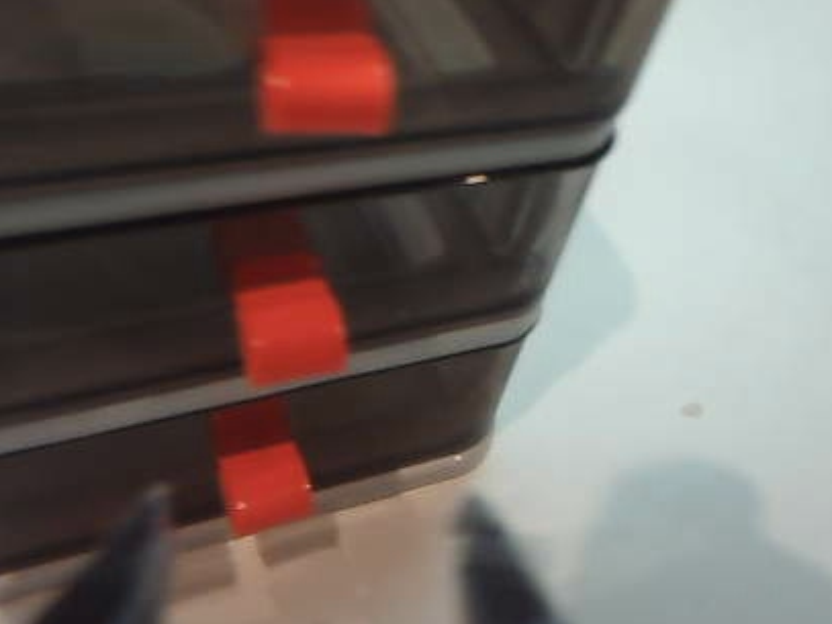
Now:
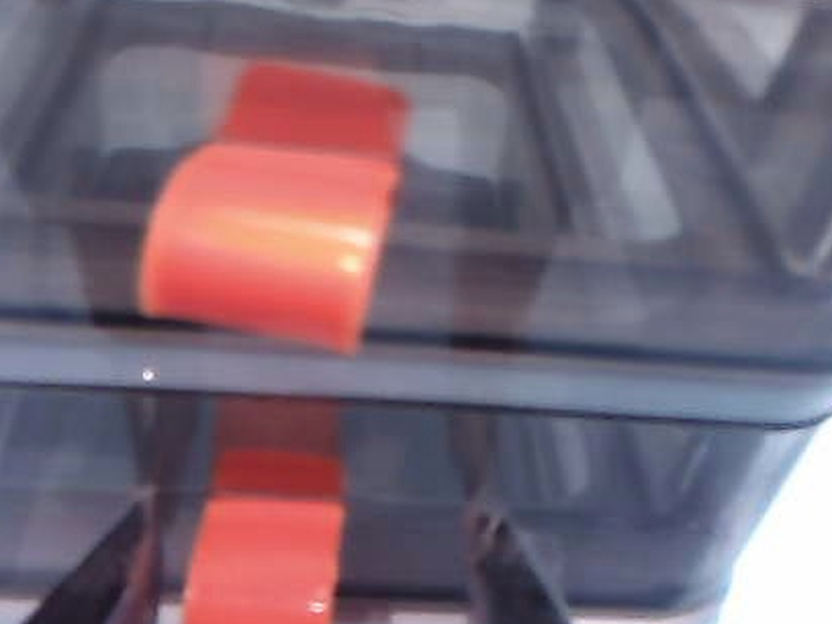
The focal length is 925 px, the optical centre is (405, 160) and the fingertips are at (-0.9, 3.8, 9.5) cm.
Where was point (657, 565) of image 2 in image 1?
[503, 284]
